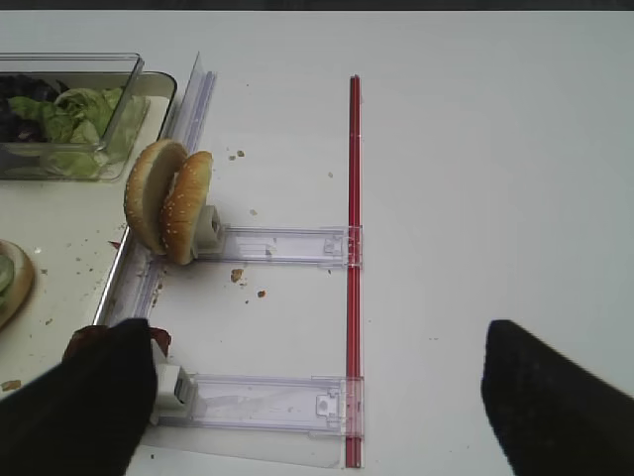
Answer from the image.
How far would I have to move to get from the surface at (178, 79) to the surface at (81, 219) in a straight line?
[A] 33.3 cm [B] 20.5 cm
[B] 20.5 cm
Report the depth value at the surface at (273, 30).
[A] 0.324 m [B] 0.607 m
[B] 0.607 m
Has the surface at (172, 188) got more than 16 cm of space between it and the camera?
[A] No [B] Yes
[B] Yes
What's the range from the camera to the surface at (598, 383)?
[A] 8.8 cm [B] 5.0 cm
[A] 8.8 cm
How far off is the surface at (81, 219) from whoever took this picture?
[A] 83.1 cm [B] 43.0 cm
[B] 43.0 cm
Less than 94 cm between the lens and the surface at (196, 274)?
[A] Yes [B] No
[A] Yes
